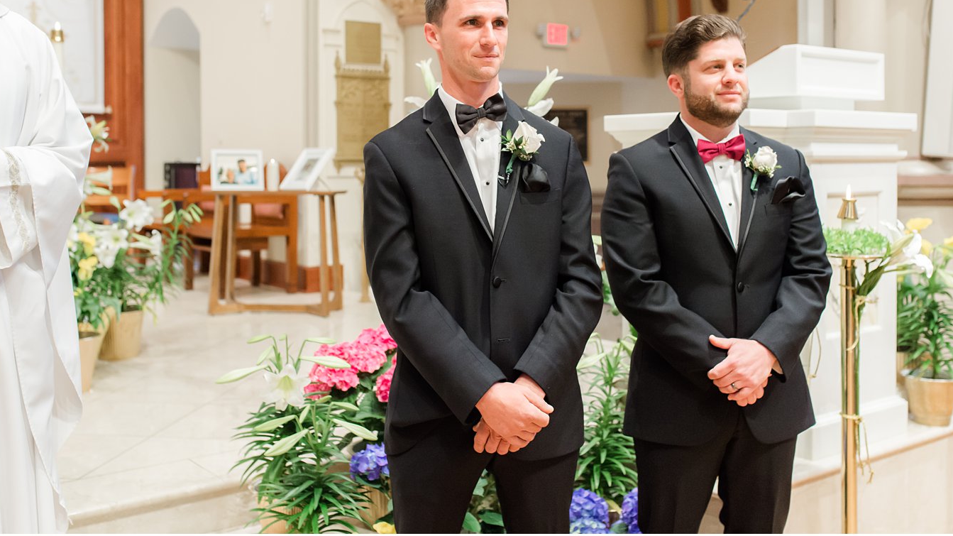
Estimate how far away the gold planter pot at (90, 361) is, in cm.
407.0
